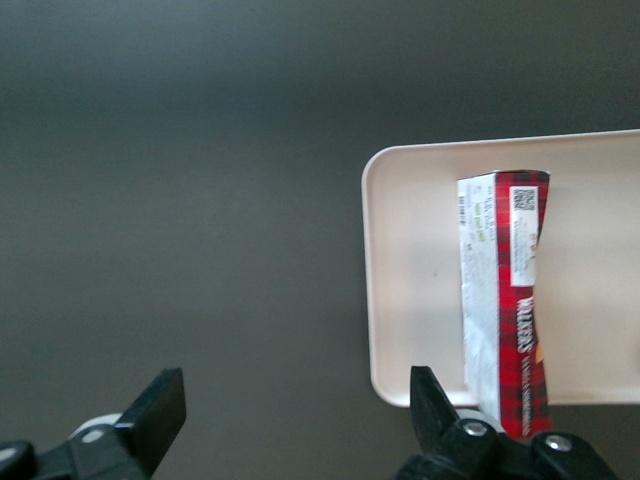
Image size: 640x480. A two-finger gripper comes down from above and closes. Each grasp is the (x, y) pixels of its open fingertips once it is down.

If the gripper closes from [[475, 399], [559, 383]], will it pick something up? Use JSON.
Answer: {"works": false, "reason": "off_balance"}

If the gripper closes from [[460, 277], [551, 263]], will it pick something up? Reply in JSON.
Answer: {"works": true}

